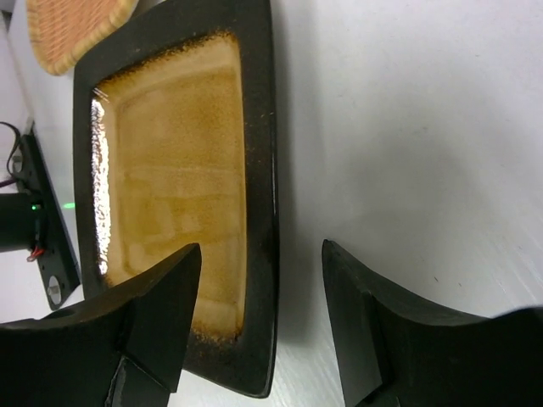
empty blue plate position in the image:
Empty blue plate not visible.
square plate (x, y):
x=170, y=170
